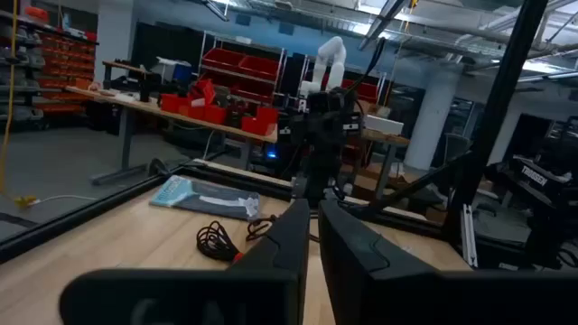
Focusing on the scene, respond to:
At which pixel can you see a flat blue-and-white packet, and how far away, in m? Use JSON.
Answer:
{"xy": [203, 196], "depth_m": 0.673}

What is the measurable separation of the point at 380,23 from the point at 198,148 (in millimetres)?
3471

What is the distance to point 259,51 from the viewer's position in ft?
16.101

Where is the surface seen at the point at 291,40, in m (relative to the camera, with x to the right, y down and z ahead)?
(0.002, -2.168, 5.049)

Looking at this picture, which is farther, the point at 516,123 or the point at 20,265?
the point at 516,123

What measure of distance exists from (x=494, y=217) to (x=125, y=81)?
4.316 meters

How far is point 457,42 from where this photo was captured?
4847mm

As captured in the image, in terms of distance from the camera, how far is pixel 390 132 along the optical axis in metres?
2.448

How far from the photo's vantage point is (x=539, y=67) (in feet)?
15.524

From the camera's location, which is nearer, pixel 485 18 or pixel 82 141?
pixel 82 141

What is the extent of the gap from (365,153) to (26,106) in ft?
13.622

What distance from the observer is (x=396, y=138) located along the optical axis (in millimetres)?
2395

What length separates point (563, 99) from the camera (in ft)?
15.690

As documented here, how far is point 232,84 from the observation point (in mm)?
4661

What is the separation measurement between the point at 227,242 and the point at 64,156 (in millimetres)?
3542

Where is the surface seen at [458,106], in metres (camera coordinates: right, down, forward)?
(2.961, -1.036, 5.146)

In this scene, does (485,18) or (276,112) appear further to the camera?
(485,18)

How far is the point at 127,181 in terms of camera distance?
9.770ft
